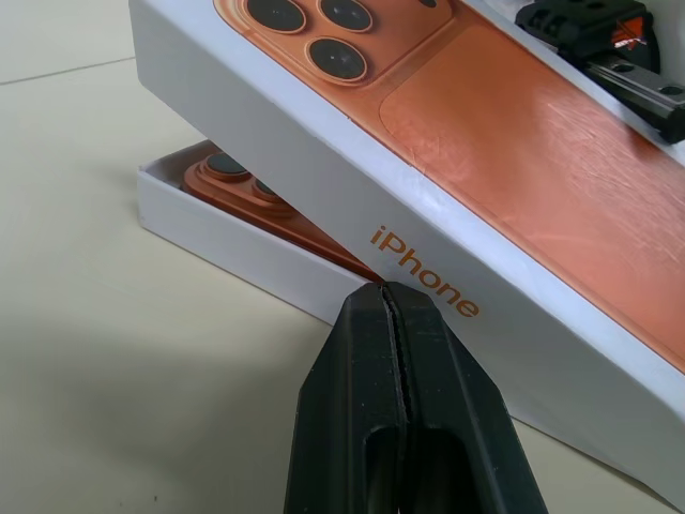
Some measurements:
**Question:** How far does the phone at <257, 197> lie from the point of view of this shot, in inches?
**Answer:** 4.7 inches

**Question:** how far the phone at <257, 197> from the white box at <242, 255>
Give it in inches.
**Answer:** 0.7 inches

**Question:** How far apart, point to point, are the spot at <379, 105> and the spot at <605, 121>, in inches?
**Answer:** 3.0 inches

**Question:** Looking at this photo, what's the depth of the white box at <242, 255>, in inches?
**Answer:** 4.8 inches

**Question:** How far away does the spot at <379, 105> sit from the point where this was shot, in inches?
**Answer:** 3.7 inches

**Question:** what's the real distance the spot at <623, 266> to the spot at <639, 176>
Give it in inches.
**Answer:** 1.5 inches

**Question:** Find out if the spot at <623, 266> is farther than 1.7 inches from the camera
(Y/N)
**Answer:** Y

